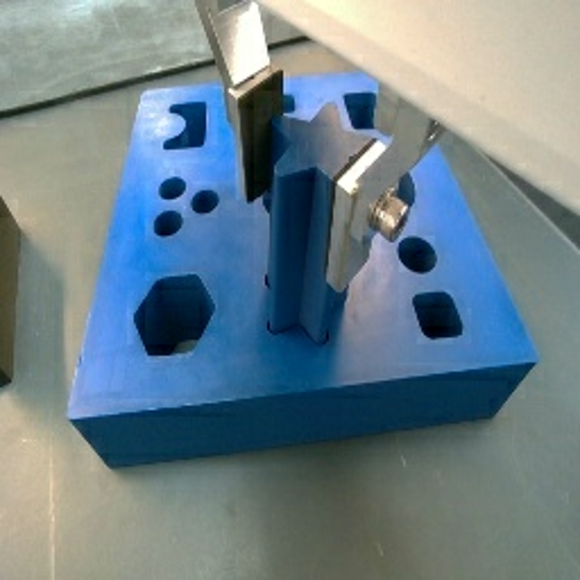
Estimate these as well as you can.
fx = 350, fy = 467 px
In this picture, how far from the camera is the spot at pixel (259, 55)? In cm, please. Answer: Approx. 13 cm.
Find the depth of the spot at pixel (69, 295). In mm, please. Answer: Approx. 260 mm.
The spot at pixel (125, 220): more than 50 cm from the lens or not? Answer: Nope.
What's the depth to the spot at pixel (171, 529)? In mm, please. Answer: Approx. 185 mm.
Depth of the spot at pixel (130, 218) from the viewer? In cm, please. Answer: Approx. 23 cm.
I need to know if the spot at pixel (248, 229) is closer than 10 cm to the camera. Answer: Nope.
